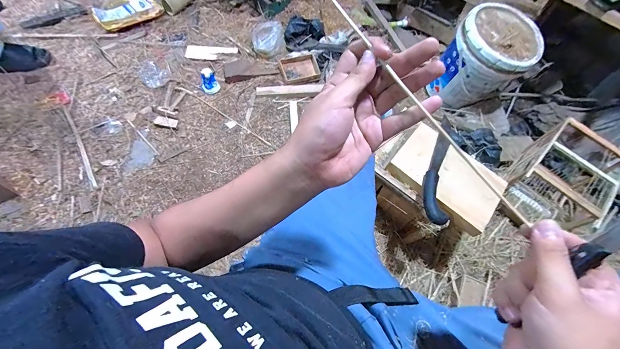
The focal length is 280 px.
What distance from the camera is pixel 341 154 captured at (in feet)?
0.89

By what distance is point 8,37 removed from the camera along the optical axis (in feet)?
3.44

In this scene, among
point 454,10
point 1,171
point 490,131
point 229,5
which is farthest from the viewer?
point 454,10

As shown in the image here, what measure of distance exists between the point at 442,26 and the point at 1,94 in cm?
184.0

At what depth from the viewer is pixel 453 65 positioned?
113.1 centimetres

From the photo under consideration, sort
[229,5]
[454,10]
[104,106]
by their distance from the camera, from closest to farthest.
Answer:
1. [104,106]
2. [229,5]
3. [454,10]

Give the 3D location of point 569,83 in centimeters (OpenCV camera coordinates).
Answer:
(124.2, -43.6, 133.4)

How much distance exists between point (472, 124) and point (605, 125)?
501mm

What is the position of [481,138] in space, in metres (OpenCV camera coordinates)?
(0.694, -0.145, 1.126)

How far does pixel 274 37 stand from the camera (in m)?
1.26

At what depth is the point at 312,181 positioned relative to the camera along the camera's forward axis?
0.27 metres

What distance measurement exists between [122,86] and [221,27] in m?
0.55

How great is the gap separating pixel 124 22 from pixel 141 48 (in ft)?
0.54

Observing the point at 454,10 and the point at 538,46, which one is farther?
the point at 454,10

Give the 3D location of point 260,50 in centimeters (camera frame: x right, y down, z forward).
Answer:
(-22.4, -55.8, 125.3)

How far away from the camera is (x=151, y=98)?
1081 mm

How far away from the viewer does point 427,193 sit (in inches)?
27.24

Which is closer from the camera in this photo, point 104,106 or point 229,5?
point 104,106

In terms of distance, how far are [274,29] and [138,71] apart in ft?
1.98

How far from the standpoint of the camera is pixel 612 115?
3.636 ft

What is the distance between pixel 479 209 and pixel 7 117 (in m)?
1.46

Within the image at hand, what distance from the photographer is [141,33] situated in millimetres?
1249

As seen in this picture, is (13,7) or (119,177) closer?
(119,177)
